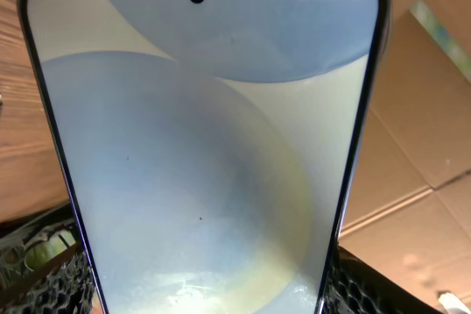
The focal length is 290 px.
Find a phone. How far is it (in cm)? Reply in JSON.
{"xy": [205, 90], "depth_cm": 6.7}
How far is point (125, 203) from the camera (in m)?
0.08
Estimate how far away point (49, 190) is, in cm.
38.9
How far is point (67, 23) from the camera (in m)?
0.06
